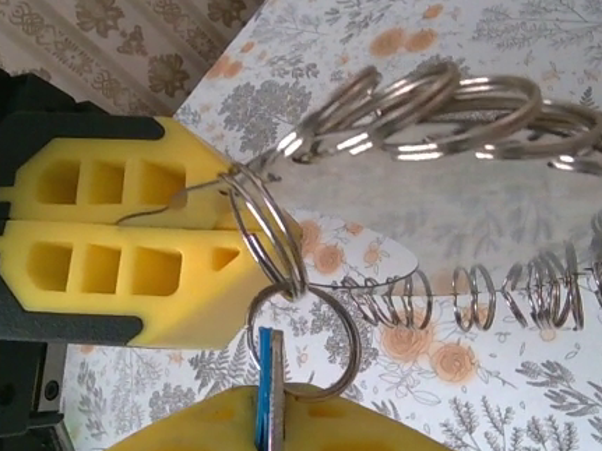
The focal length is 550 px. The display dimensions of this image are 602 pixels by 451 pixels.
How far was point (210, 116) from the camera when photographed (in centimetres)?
72.2

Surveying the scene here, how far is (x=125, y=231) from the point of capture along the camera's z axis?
0.116 metres

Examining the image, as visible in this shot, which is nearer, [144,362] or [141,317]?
[141,317]

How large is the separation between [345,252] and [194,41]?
49.2 centimetres

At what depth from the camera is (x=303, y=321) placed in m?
0.480

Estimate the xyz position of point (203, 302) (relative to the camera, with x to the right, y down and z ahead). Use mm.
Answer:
(-20, 16, 112)

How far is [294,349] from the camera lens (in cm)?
47.1

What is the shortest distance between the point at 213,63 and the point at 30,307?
0.793m

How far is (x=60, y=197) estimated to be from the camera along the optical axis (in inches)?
4.79

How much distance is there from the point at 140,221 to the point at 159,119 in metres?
0.024

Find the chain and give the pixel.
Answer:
[482,116]

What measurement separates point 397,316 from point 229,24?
0.598 metres

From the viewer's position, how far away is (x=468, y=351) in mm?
391

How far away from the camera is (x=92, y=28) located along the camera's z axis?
0.723m

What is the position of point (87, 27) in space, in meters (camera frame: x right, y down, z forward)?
(-0.293, -0.272, 0.718)

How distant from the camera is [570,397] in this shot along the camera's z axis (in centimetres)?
34.4

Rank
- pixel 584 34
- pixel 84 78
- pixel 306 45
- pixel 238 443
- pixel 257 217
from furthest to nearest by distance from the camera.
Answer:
pixel 84 78 > pixel 306 45 > pixel 584 34 > pixel 257 217 > pixel 238 443

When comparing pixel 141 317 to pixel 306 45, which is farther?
pixel 306 45
